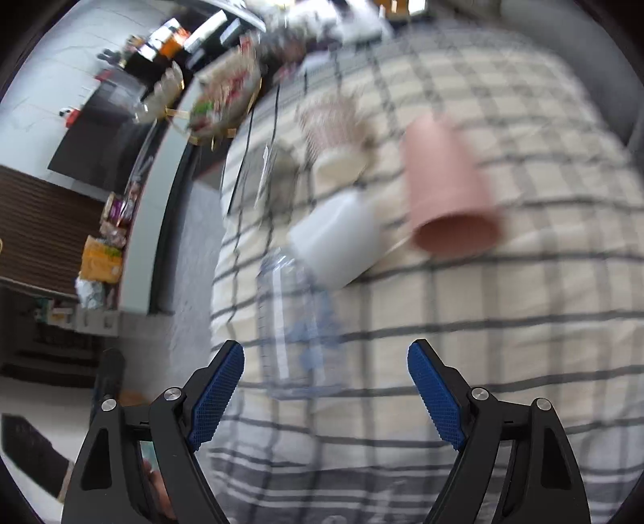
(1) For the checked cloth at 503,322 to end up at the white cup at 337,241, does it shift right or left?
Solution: Left
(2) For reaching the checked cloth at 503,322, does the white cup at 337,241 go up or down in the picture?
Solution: Down
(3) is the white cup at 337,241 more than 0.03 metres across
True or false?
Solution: True
